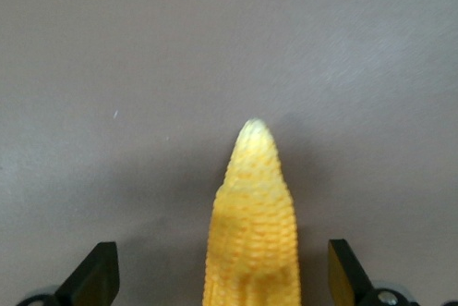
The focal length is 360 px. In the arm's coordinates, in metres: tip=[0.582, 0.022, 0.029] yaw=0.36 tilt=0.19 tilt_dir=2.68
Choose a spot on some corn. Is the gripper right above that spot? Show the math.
Corn: pixel (252, 285)
Going straight down, the gripper lands at: (224, 245)
Error right in the picture: about 0.013 m
Error up in the picture: about -0.016 m
Picture right, in the arm's axes = (cos(yaw), sin(yaw)) = (cos(0.36), sin(0.36)) = (0.936, 0.352)
Picture up, in the arm's axes = (-sin(yaw), cos(yaw)) = (-0.352, 0.936)
Move = error right * picture right + error up * picture up = 0.013 * (0.936, 0.352) + (-0.016) * (-0.352, 0.936) = (0.018, -0.010) m
Goal = tip + move = (0.582, 0.022) + (0.018, -0.010) = (0.600, 0.012) m
Length of the move = sqrt(0.018^2 + (-0.010)^2) = 0.021 m
Lined up (within 0.02 m)? 0.021 >= 0.02, so no
